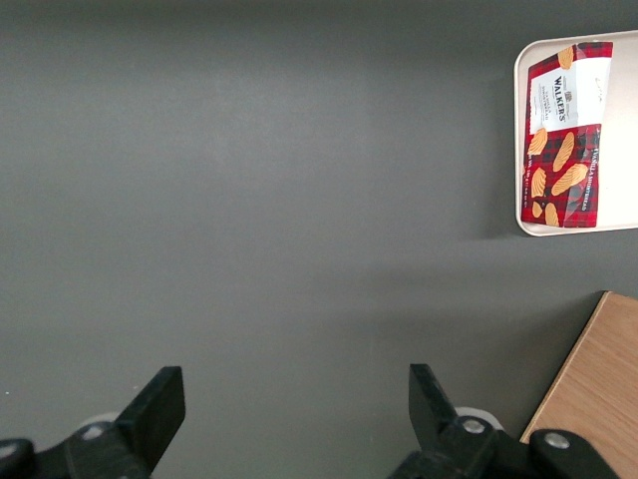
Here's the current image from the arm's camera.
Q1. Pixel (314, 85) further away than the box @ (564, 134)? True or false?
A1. True

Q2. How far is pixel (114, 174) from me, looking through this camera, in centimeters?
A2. Its depth is about 56.3 cm.

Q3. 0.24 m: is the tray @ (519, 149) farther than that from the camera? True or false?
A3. True

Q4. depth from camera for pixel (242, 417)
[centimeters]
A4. Depth: 62.6 cm.

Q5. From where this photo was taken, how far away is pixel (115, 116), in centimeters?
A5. The camera is 54.9 cm from pixel (115, 116).

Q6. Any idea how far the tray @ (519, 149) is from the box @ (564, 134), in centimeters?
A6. Around 7.9 cm, point to point.

